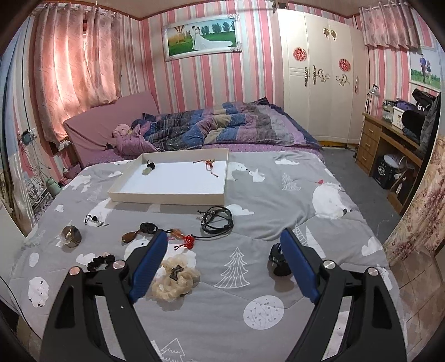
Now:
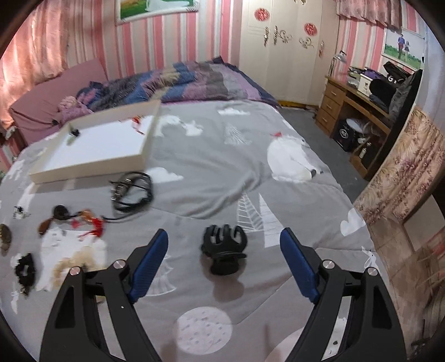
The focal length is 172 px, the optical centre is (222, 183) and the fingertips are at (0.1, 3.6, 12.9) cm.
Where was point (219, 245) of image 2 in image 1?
[281, 254]
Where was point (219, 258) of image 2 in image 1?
[281, 264]
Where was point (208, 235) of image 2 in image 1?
[274, 249]
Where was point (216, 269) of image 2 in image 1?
[277, 272]
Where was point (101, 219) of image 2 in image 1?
[192, 237]
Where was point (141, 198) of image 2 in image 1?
[225, 225]
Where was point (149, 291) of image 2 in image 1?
[229, 285]
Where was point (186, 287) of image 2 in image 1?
[256, 282]
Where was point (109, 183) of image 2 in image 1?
[196, 212]
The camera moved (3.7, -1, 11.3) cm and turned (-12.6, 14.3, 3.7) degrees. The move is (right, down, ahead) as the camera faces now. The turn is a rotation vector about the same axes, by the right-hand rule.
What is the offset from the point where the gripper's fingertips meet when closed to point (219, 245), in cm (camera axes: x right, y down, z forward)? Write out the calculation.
Same point in image 1: (281, 254)
Lens distortion: too large to triangulate
Depth: about 15.8 cm
Right of the camera: about -0.3 cm
Down from the camera: about 6.0 cm
From the fingertips = (right, down, depth) - fingertips = (-0.3, 6.0, 15.8) - (0.1, 3.6, 12.9) = (-0.4, 2.4, 2.9) cm
Between the fingers? no
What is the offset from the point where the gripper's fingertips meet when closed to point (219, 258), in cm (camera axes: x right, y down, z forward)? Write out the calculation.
Same point in image 1: (281, 264)
Lens distortion: too large to triangulate
Depth: about 15.2 cm
Right of the camera: about -0.3 cm
Down from the camera: about 7.2 cm
From the fingertips = (right, down, depth) - fingertips = (-0.3, 7.2, 15.2) - (0.1, 3.6, 12.9) = (-0.4, 3.6, 2.3) cm
Between the fingers? no
